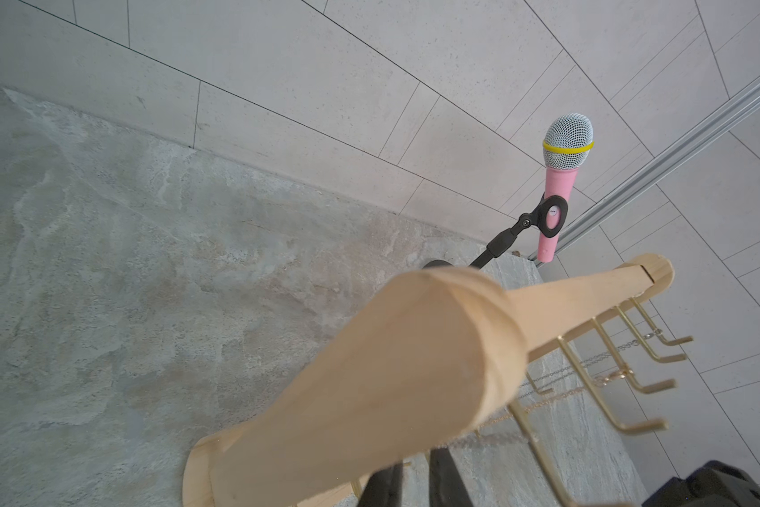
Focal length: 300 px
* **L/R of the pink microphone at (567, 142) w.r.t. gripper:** right
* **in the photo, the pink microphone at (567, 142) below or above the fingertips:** above
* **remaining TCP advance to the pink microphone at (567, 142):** 0.285 m
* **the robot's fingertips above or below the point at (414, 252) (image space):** below
